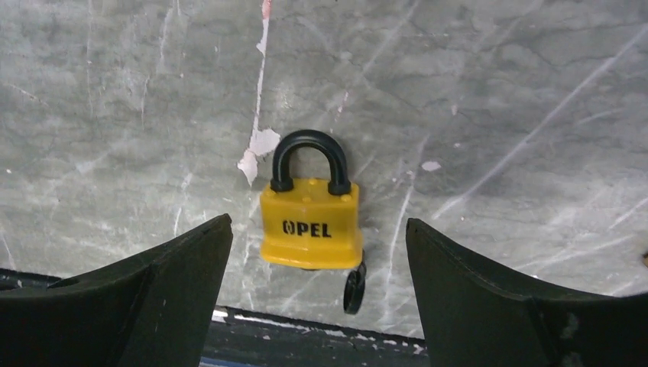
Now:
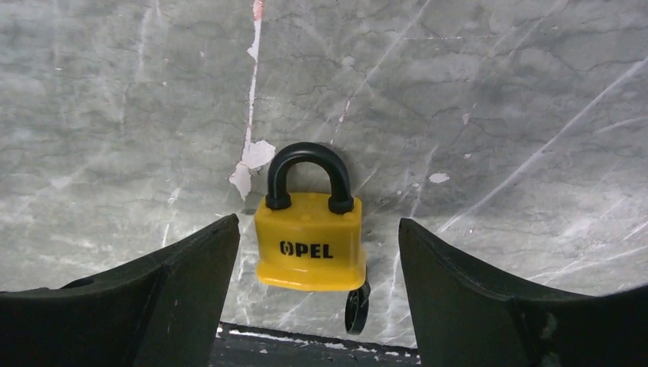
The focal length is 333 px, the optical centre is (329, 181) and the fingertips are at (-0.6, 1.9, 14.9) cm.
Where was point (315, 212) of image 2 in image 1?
[315, 194]
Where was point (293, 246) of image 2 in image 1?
[294, 225]
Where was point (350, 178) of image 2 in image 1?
[348, 164]
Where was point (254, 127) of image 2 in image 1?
[261, 116]
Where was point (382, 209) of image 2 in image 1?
[378, 195]
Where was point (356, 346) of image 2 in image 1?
[355, 334]
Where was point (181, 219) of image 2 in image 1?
[192, 204]
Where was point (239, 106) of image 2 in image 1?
[248, 97]
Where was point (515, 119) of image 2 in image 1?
[500, 110]
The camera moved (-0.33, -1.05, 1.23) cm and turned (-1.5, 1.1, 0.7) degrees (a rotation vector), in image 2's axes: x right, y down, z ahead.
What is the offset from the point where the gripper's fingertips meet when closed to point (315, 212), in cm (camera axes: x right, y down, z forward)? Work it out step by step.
Same point in image 1: (315, 194)
Lens distortion: small
Without the rotation = (315, 194) rotated by (1.5, -1.1, -0.7) degrees = (309, 185)
Disparity in y = 185 - 212 = -27 px
Pixels from centre = 185 - 181 = 4 px
Depth = (focal length * move down - pixels from centre * move ahead) / disparity = (333 * (-1.05) - 4 * 1.23) / (-27) = (-349.65 - 4.92) / (-27) = -354.57 / (-27) = 13.1 cm
Right of the camera = (x - centre x) * depth / focal length = (315 - 329) * 13.1 / 333 = -0.6 cm
Down from the camera = (y - centre y) * depth / focal length = (212 - 181) * 13.1 / 333 = 1.2 cm
Offset = (right, down, depth) - fingertips = (-0.6, 1.2, 13.1) - (-0.6, 1.9, 14.9) = (0.0, -0.7, -1.8) cm
Between the fingers? no
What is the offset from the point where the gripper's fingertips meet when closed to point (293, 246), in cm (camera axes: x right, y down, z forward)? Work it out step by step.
Same point in image 1: (294, 225)
Lens distortion: small
Without the rotation = (294, 225) rotated by (1.5, -1.1, -0.7) degrees = (288, 217)
Disparity in y = 217 - 246 = -29 px
Pixels from centre = 217 - 181 = 36 px
Depth = (focal length * move down - pixels from centre * move ahead) / disparity = (333 * (-1.05) - 36 * 1.23) / (-29) = (-349.65 - 44.28) / (-29) = -393.93 / (-29) = 13.6 cm
Right of the camera = (x - centre x) * depth / focal length = (293 - 329) * 13.6 / 333 = -1.5 cm
Down from the camera = (y - centre y) * depth / focal length = (246 - 181) * 13.6 / 333 = 2.7 cm
Offset = (right, down, depth) - fingertips = (-1.5, 2.7, 13.6) - (-0.6, 1.9, 14.9) = (-0.9, 0.8, -1.3) cm
Between the fingers? yes
